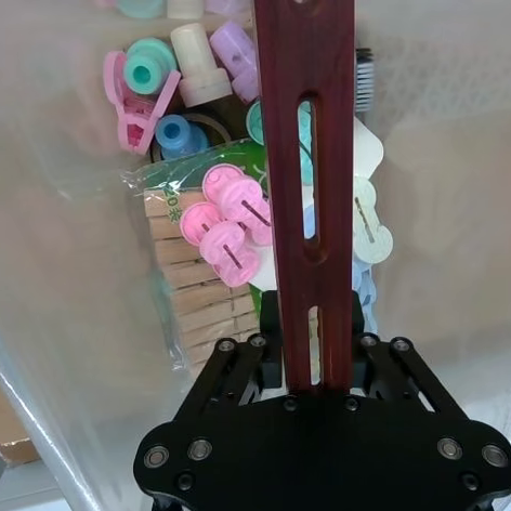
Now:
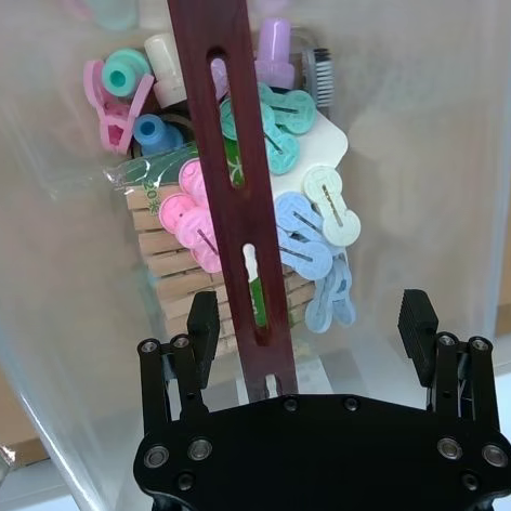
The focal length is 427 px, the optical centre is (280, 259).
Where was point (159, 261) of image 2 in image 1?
[176, 271]
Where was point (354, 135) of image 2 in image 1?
[390, 144]
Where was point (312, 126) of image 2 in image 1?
hidden
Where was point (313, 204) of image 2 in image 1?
hidden
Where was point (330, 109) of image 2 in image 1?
[367, 115]
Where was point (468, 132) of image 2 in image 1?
[508, 144]
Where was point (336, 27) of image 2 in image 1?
[381, 25]
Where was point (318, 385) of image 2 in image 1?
hidden
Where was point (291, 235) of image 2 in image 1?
hidden
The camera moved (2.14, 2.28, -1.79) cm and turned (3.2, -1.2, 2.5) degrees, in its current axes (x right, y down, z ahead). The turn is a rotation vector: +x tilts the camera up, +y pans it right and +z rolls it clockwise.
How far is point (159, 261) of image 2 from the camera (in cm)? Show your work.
Match in image 1: (176, 271)
Lens distortion: small
With the camera's turn undone = (176, 271) rotated by (-3.2, 1.2, -2.5) degrees = (186, 299)
Disparity in y = 299 - 261 = 38 px
Pixels from centre = 299 - 259 = 40 px
Depth = (focal length * move down - pixels from centre * move ahead) / disparity = (427 * 2.28 - 40 * (-1.79)) / 38 = (973.56 - (-71.6)) / 38 = 1045.16 / 38 = 27.5 cm
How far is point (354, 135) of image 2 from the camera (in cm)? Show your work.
Match in image 1: (390, 144)
Lens distortion: small
With the camera's turn undone = (390, 144) rotated by (-3.2, 1.2, -2.5) degrees = (393, 164)
Disparity in x = 393 - 354 = 39 px
Pixels from centre = 393 - 280 = 113 px
Depth = (focal length * move right - pixels from centre * move ahead) / disparity = (427 * 2.14 - 113 * (-1.79)) / 39 = (913.78 - (-202.27)) / 39 = 1116.05 / 39 = 28.6 cm
